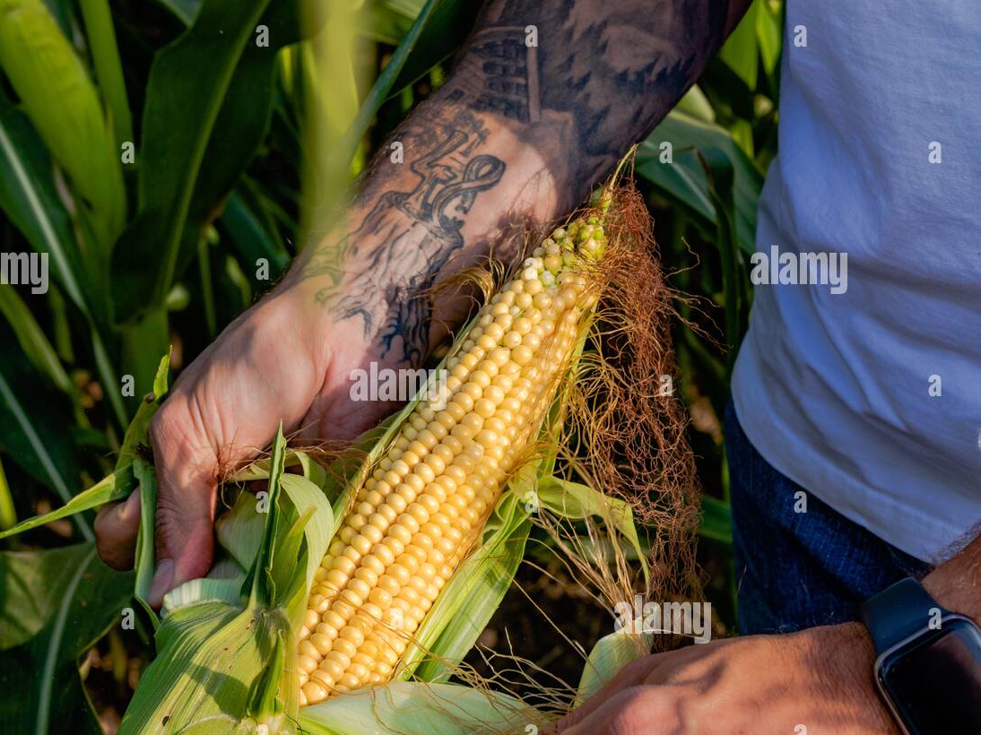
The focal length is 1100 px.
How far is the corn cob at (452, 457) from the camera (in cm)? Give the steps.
Edges: (596, 213), (302, 704)
True span ≈ 19.3 cm
Span in the image = √((596 − 302)² + (704 − 213)²) = 572 px
Distance from the camera = focal length × true span / span in the image = 1100 × 19.3 / 572 = 37.1 cm
